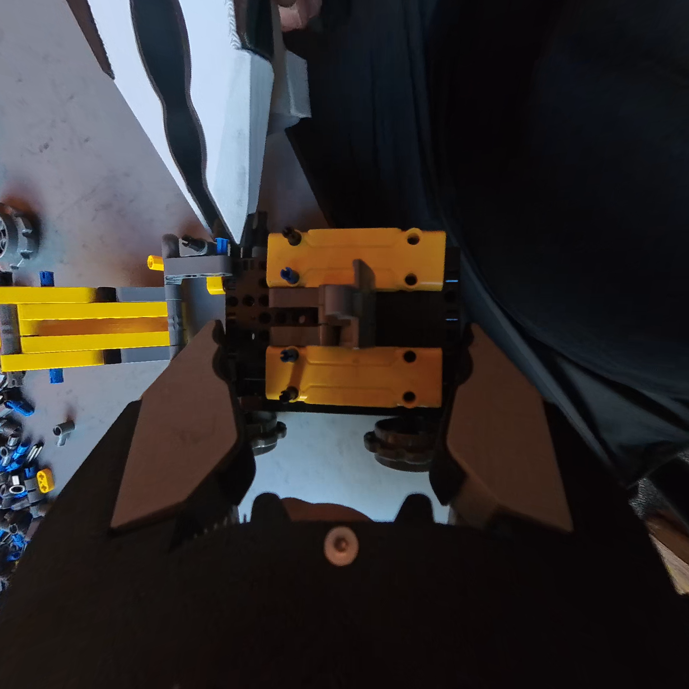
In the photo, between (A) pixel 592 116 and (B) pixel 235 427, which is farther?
(A) pixel 592 116

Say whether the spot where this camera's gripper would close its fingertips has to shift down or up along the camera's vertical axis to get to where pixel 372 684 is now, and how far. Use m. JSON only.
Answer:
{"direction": "down", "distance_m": 0.058}

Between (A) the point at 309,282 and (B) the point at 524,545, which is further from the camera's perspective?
(A) the point at 309,282

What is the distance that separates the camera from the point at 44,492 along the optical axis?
199 millimetres

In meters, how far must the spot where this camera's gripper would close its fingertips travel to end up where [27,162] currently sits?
0.218

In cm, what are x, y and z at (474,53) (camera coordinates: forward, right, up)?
(16.7, 7.5, 16.8)

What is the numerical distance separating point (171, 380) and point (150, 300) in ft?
0.286

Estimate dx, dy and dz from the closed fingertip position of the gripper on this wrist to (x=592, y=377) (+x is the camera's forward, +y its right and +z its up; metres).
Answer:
(0.048, 0.172, -0.038)

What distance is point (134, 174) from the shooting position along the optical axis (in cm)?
16.5

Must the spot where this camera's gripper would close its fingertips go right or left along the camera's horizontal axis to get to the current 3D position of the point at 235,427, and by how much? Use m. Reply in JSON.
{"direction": "left", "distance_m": 0.028}

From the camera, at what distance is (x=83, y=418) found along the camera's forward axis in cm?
19.0

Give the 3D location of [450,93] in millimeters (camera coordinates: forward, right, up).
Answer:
(187, 69, 163)

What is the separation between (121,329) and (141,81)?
0.108 metres

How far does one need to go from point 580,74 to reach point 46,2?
27.8 centimetres

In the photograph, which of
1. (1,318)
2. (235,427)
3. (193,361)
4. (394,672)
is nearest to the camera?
(394,672)

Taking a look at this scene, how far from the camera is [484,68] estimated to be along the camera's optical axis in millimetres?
159

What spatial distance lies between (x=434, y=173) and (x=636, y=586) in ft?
0.759

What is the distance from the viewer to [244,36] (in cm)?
8.4

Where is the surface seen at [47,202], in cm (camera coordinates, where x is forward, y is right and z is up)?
(17.7, -18.2, 8.7)

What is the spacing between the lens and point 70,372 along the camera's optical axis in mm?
188

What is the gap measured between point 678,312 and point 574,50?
11.6cm

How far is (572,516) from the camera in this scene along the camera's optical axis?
0.058 metres

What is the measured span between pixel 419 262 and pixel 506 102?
110mm

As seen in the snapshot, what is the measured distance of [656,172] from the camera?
104 millimetres

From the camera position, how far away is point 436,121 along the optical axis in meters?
0.203

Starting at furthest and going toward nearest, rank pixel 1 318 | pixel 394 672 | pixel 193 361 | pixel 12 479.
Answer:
pixel 12 479 > pixel 1 318 > pixel 193 361 > pixel 394 672

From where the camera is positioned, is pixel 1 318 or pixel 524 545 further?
pixel 1 318
